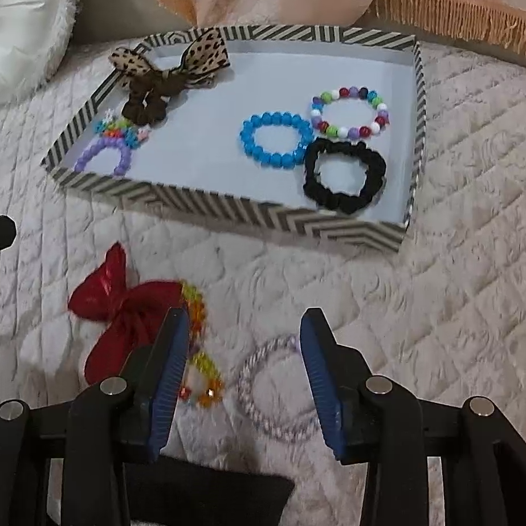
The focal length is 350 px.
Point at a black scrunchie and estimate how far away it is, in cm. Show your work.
Location: (319, 199)
Endpoints: (305, 172), (384, 181)
Apparent size = √((384 − 305)² + (181 − 172)²) = 80 px
True size ≈ 5.7 cm
Distance = focal length × true size / apparent size = 350 × 5.7 / 80 = 24.9 cm
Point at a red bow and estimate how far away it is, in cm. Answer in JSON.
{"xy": [136, 312], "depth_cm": 21.1}
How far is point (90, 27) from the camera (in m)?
0.558
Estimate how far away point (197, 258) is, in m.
0.251
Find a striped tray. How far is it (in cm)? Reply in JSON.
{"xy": [206, 176], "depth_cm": 28.6}
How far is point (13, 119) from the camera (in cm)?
47.9
